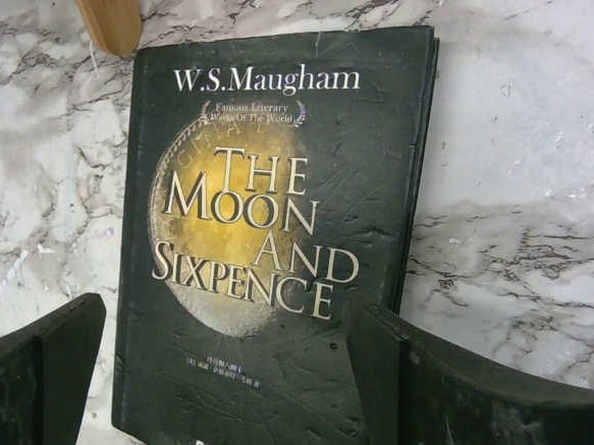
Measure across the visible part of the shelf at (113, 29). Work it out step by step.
True size ≈ 3.1 cm
Opposite edges: (87, 29), (142, 29)
Size in the image = 142 − 87 = 55 px
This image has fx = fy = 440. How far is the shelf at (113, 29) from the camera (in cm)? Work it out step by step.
Distance from the camera = focal length × true size / size in the image = 440 × 3.1 / 55 = 24.8 cm
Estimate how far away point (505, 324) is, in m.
0.17
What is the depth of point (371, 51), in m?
0.17
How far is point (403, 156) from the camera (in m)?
0.17
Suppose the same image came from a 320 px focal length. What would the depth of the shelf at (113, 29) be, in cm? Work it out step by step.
Distance from the camera = focal length × true size / size in the image = 320 × 3.1 / 55 = 18.0 cm
